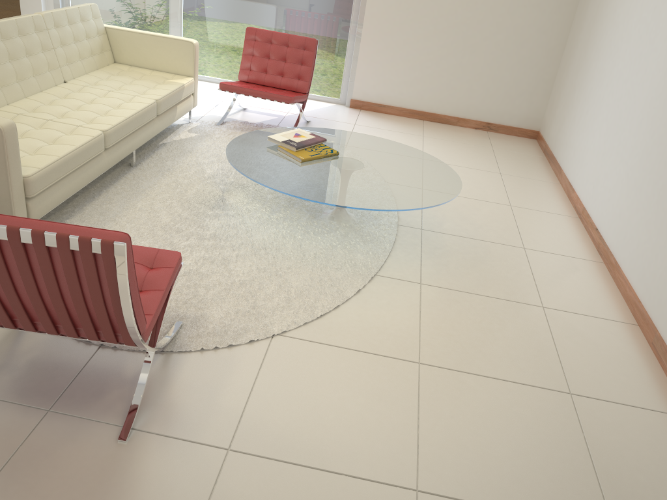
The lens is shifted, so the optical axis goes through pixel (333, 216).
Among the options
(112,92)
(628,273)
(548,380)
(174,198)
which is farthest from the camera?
(112,92)

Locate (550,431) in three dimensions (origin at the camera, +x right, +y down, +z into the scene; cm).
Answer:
(91, 90, 241)

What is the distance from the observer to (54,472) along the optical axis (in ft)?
6.37

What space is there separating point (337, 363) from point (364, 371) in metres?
0.13

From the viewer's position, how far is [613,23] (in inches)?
179

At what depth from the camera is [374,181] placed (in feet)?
11.6

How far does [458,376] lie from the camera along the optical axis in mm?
2645

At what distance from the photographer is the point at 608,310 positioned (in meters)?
3.32

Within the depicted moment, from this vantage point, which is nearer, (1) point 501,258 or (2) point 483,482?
(2) point 483,482

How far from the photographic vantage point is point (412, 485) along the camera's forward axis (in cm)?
208

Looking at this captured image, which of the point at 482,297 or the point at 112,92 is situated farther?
the point at 112,92

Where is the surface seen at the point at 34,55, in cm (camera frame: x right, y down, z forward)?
(-209, -112, 402)

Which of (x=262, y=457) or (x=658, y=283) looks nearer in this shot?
(x=262, y=457)

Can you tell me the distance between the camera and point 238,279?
310 cm

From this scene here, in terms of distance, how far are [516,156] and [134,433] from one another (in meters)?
4.53

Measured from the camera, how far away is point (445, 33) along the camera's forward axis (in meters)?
5.92

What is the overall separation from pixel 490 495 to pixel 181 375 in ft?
4.26

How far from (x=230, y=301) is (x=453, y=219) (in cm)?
190

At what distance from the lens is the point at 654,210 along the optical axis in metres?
3.32

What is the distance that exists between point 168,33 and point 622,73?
462 centimetres

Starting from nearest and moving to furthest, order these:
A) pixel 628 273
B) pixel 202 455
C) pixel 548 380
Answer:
pixel 202 455 → pixel 548 380 → pixel 628 273

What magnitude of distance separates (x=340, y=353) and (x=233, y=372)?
0.51 metres

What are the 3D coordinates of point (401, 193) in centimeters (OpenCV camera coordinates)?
(40, -13, 342)
